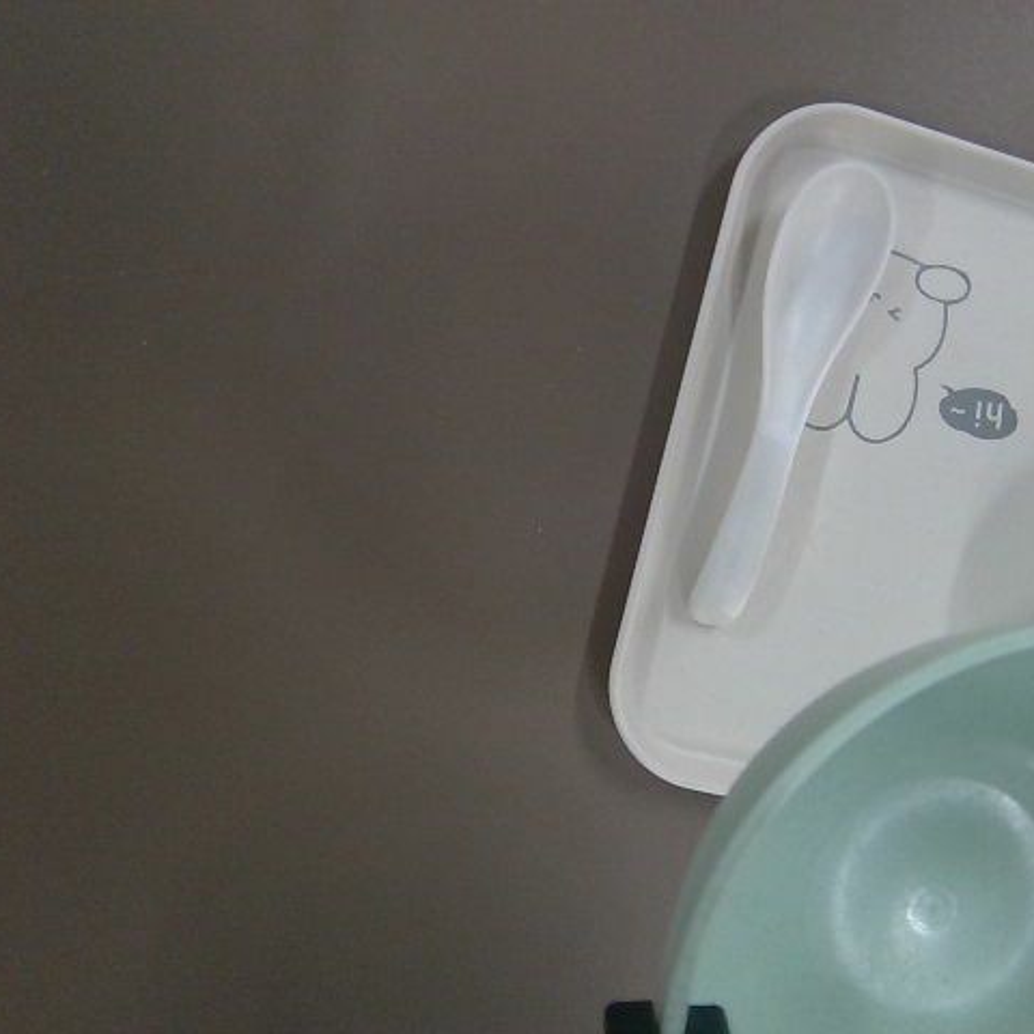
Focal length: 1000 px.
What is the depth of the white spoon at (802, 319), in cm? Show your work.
Real span ≈ 14.3 cm
Endpoints: (689, 602), (864, 166)
Apparent span = sqrt((864 - 689)^2 + (602 - 166)^2) = 470 px
Depth = focal length * real span / apparent span = 1000 * 14.3 / 470 = 30.4 cm
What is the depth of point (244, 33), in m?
0.30
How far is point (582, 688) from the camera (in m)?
0.32
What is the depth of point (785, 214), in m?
0.30
